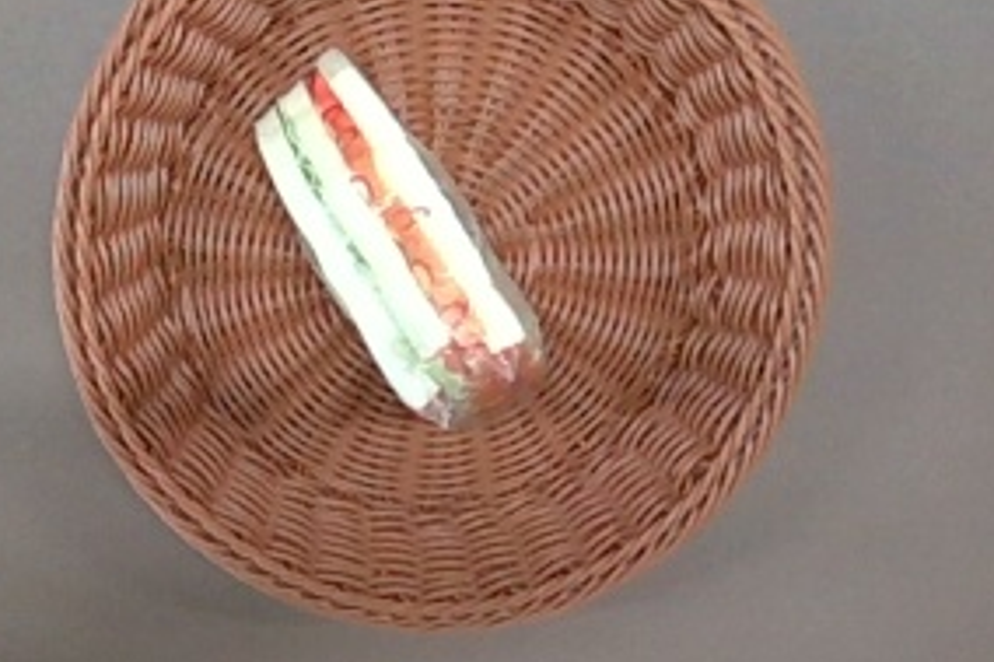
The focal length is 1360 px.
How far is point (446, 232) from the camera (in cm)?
46.3
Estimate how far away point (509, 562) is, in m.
0.571
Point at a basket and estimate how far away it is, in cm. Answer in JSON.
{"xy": [691, 408], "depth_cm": 55.5}
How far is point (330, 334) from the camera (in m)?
0.564
